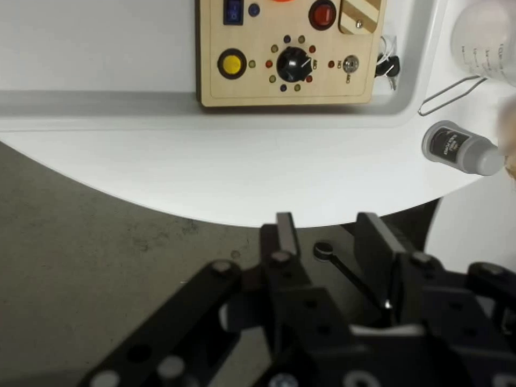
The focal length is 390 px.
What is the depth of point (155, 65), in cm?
31.5
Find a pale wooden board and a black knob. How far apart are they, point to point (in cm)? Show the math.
Pale wooden board: at (281, 20), depth: about 30.0 cm
Black knob: at (293, 63), depth: about 31.0 cm
Difference across the image: about 3.1 cm
Depth difference = 31.0 - 30.0 = 1.0 cm
Distance = sqrt(difference across the image^2 + depth difference^2) = sqrt(3.1^2 + 1.0^2) = 3.3 cm
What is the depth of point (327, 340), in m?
0.085
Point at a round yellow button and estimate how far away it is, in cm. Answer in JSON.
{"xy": [231, 66], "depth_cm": 30.6}
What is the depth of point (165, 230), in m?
1.206
